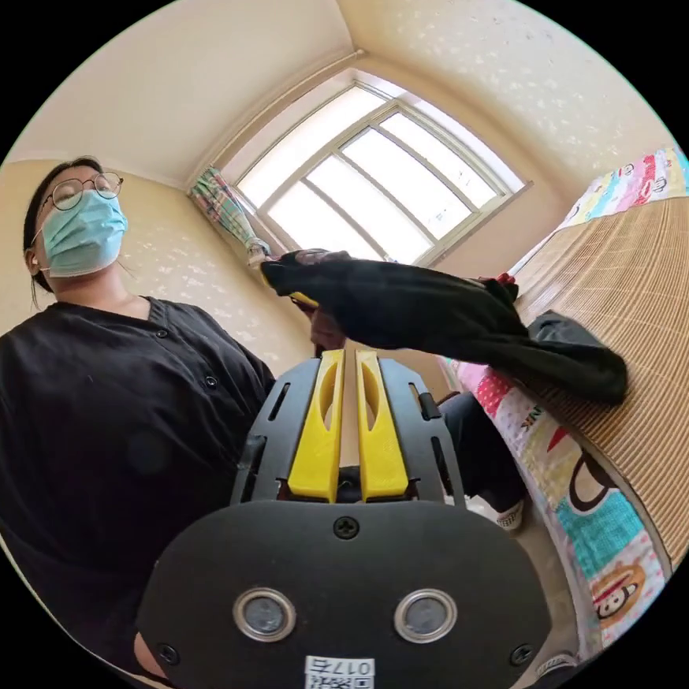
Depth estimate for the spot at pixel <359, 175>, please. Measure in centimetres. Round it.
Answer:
159 cm
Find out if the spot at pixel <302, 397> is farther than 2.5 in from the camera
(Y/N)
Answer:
Y
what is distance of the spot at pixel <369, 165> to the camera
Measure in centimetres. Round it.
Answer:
155 cm
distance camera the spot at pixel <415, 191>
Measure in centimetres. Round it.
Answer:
150 cm
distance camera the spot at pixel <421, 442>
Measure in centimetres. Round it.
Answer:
7 cm
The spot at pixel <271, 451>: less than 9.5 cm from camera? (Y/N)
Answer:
Y
